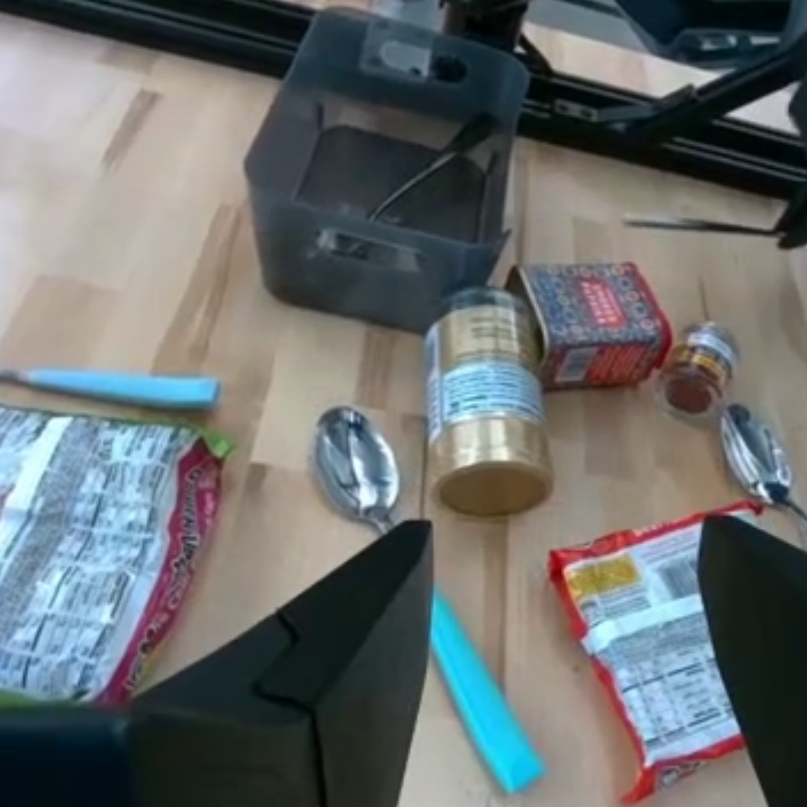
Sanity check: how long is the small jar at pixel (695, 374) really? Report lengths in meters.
0.061 metres.

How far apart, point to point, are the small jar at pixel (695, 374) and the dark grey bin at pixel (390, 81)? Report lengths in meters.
0.289 metres.

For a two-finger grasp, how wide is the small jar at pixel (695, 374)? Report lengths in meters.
0.037 metres.

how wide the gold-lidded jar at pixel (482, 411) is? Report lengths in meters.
0.055 metres.

